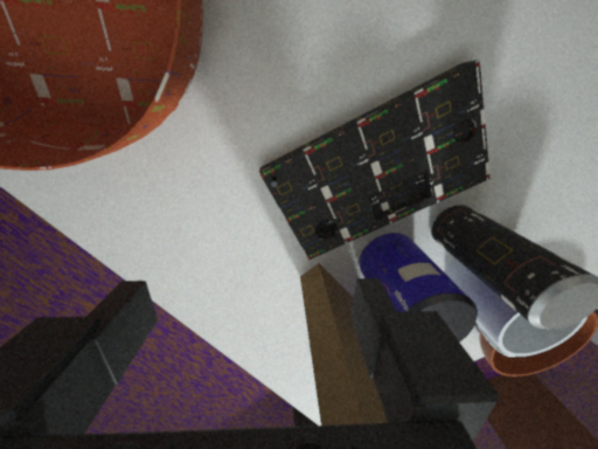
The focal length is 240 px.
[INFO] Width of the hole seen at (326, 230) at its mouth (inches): 1.0
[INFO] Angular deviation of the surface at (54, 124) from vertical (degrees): 21
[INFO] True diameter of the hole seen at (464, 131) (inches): 0.8
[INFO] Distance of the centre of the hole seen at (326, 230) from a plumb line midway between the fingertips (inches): 3.1
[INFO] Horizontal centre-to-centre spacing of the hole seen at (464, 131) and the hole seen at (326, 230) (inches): 6.2
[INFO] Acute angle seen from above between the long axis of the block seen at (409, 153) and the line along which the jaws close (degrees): 27
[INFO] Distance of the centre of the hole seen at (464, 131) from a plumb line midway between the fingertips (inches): 7.5
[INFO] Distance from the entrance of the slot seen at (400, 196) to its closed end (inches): 0.5
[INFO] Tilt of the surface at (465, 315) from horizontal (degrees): 0
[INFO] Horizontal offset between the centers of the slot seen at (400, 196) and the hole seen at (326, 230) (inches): 3.3
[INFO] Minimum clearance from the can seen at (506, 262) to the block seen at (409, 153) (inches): 0.9
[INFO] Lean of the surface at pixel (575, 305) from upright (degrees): 90
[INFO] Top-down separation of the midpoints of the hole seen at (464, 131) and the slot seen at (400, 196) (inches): 3.1
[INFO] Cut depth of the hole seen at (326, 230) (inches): 0.6
